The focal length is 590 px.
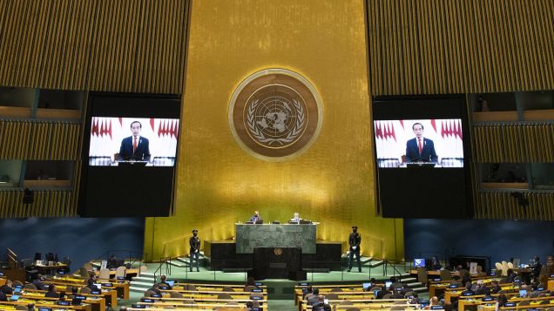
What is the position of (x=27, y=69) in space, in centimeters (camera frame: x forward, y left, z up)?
(1825, 776, 268)

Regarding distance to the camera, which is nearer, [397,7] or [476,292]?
[476,292]

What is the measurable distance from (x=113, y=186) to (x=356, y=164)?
8.63 m

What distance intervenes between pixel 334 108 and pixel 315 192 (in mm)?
3145

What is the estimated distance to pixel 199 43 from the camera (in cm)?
2130

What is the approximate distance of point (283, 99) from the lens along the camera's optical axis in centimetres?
2164

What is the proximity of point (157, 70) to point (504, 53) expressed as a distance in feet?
36.5

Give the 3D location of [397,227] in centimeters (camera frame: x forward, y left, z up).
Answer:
(2088, -428, -256)

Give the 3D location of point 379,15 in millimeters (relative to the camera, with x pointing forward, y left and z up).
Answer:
(19400, -3375, 4625)

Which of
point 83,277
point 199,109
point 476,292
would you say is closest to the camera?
point 476,292

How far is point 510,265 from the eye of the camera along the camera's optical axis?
1847 cm

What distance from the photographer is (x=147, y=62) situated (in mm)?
19170

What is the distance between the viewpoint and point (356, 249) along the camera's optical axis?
61.8 ft

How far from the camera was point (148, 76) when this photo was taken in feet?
62.7

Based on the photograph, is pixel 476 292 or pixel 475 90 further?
pixel 475 90

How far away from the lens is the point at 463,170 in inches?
726

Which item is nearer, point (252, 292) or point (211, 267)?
point (252, 292)

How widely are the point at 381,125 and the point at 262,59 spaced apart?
533 cm

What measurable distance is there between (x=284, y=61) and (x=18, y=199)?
1020 centimetres

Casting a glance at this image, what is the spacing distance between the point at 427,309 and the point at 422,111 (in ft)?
29.2

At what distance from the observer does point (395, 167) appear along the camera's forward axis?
18.8 metres

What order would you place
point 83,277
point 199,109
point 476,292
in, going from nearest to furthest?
point 476,292 → point 83,277 → point 199,109

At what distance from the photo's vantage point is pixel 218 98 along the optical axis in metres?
21.4
